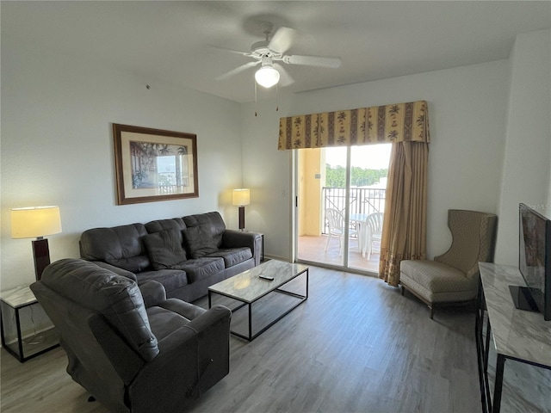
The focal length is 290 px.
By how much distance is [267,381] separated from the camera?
2.06m

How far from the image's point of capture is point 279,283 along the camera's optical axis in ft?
9.37

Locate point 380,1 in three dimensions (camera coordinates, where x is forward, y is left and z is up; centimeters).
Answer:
(193, -70, 138)

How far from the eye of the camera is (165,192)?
12.7 ft

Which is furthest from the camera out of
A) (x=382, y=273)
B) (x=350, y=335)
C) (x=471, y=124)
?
(x=382, y=273)

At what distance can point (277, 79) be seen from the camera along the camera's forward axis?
2.39 meters

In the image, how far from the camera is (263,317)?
2957 millimetres

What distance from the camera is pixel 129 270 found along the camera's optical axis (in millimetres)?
3012

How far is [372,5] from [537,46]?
157 centimetres

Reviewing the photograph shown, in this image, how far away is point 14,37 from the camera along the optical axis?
2451 millimetres

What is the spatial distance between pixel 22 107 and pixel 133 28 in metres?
1.25

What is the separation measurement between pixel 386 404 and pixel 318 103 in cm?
363

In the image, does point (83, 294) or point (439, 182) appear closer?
point (83, 294)

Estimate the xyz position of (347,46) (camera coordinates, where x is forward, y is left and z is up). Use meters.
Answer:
(2.64, -0.66, 1.47)

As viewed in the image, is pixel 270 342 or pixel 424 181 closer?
pixel 270 342

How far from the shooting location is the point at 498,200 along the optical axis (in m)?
3.04

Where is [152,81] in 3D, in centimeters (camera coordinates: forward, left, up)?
(361, 154, 157)

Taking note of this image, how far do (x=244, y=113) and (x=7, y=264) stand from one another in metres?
3.71

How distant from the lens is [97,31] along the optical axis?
2.35m

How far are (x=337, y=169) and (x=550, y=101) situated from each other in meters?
2.42

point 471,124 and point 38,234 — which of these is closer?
point 38,234

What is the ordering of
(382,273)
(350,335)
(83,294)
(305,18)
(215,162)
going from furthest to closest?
(215,162), (382,273), (350,335), (305,18), (83,294)

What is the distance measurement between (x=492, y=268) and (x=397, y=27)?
2186mm
